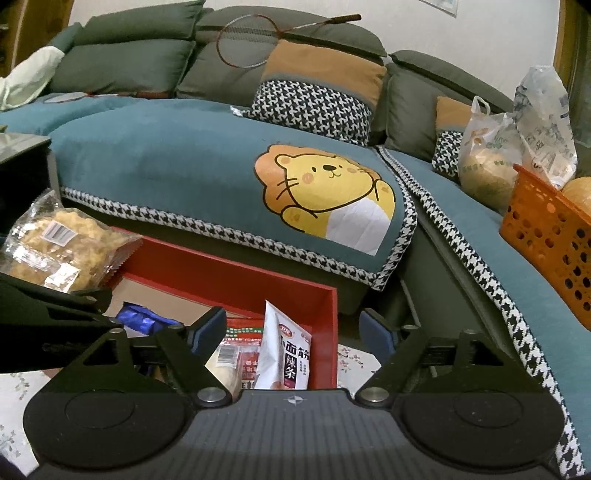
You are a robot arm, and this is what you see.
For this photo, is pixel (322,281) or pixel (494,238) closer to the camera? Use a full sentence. Between pixel (322,281) and pixel (494,238), the one that comes first in depth is pixel (494,238).
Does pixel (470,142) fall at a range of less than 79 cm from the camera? Yes.
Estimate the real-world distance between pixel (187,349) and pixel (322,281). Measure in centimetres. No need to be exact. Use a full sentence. A string stretched from pixel (187,349) to pixel (322,281) would measure 41 cm.
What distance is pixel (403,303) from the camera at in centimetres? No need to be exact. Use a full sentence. The camera sees pixel (403,303) at a depth of 50 cm.
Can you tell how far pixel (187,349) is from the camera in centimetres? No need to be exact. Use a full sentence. The distance from the camera to pixel (187,349) comes out to 8 cm.
